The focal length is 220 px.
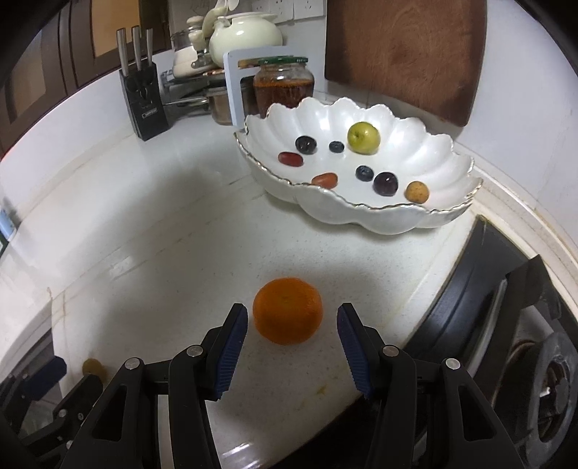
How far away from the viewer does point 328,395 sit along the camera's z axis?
0.12m

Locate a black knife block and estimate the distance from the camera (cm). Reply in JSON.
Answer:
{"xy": [143, 99], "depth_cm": 36.8}

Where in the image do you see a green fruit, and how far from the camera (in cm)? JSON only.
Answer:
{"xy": [363, 138], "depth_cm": 26.6}

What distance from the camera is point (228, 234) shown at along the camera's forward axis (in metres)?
0.21

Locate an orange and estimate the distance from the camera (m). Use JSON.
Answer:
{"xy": [287, 310], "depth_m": 0.127}

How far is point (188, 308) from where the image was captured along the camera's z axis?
161 mm

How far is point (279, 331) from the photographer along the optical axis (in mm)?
125

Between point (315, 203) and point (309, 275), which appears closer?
point (315, 203)

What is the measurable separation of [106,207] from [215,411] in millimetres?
338

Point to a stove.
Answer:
[524, 361]

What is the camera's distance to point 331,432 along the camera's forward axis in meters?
0.10

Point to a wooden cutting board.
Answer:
[405,54]

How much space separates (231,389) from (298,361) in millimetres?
50

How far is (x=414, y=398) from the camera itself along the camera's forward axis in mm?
48

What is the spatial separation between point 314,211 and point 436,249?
5.25 inches

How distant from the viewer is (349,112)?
0.30 meters

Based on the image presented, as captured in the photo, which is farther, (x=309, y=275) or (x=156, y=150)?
(x=156, y=150)

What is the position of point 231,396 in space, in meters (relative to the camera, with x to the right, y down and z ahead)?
(-0.039, 0.097, 0.119)

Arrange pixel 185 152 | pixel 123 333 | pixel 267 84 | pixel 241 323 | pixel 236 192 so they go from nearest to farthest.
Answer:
pixel 241 323
pixel 123 333
pixel 236 192
pixel 267 84
pixel 185 152

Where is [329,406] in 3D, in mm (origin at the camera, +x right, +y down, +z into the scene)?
(24, 100, 114)

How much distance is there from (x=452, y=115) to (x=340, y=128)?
17.9 centimetres

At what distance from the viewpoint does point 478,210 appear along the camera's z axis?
0.23m

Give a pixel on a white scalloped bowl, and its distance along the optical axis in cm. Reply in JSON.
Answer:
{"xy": [325, 207], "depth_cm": 15.4}
